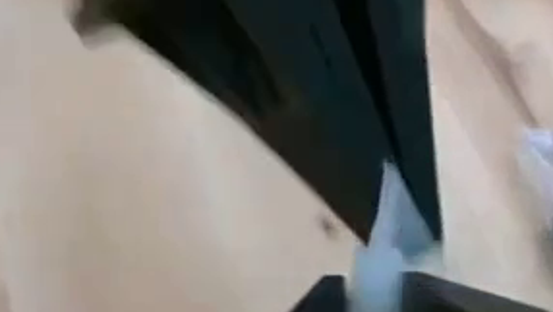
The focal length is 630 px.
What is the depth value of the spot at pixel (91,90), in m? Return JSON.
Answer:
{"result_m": 0.284}
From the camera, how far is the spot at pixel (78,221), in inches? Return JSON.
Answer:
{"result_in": 9.8}
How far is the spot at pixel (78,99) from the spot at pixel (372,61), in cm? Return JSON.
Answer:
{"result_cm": 19.2}
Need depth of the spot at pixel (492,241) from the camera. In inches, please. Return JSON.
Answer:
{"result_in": 11.3}
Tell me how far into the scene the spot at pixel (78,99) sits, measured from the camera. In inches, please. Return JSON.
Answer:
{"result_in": 11.0}
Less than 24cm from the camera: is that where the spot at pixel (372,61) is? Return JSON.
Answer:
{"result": true}
